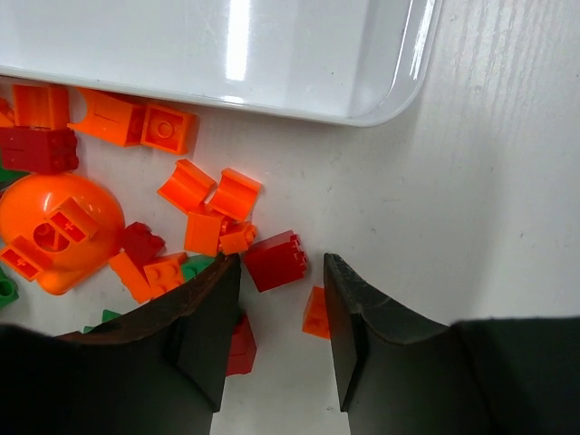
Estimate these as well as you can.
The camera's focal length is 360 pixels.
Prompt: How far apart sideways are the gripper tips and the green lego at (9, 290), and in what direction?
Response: left 12.5 centimeters

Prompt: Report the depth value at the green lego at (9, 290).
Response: roughly 16.2 centimeters

